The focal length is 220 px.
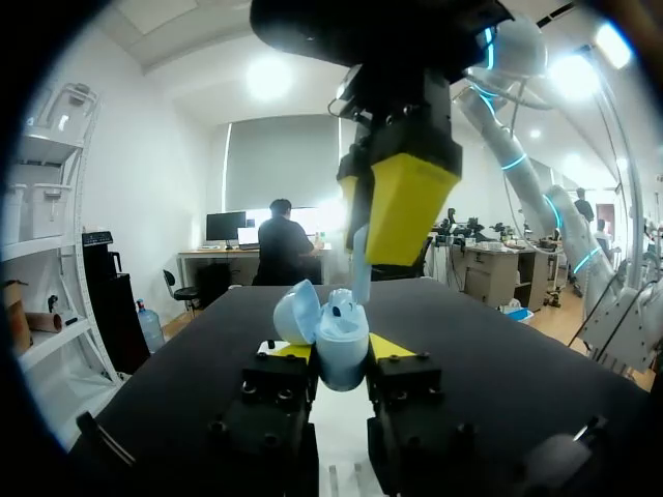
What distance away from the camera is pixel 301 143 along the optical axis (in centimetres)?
254.7

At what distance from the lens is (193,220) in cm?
221.1

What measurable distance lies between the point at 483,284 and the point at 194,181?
329.2 cm

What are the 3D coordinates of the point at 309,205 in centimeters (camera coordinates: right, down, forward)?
(-39.9, -59.2, 263.6)

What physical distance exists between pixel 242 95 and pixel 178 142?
0.910m

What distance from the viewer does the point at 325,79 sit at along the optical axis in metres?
1.737

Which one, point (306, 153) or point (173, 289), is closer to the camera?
point (173, 289)

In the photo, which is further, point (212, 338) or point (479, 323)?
point (479, 323)

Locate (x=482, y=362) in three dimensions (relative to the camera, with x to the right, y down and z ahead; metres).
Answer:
(0.195, 0.152, 0.227)

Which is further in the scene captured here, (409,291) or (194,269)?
(194,269)

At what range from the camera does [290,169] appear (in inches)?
101.32

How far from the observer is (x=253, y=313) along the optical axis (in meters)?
0.450

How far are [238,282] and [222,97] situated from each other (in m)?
2.317

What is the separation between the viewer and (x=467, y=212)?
2.682 metres

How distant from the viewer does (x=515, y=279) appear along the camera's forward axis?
138.0cm

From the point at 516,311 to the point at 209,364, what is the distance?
5.658 ft

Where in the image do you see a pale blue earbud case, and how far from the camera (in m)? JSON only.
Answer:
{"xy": [342, 352], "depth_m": 0.086}

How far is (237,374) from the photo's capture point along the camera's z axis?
0.232 meters
